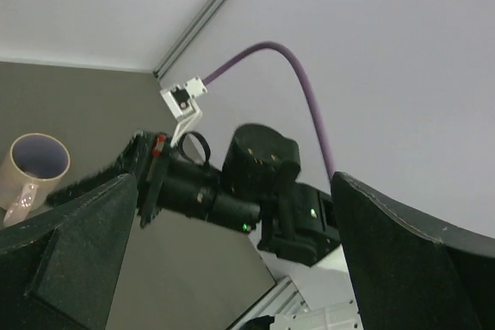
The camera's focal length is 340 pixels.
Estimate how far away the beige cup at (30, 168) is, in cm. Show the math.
Physical size: about 13.7 cm
Edges: (1, 207), (54, 138)
Size in pixels = sqrt((54 - 1)^2 + (207 - 138)^2) = 87 px
Distance from the camera = focal length * physical size / size in pixels = 340 * 13.7 / 87 = 53.5 cm
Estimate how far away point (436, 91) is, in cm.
66.9
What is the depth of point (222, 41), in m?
0.969
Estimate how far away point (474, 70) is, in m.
0.629
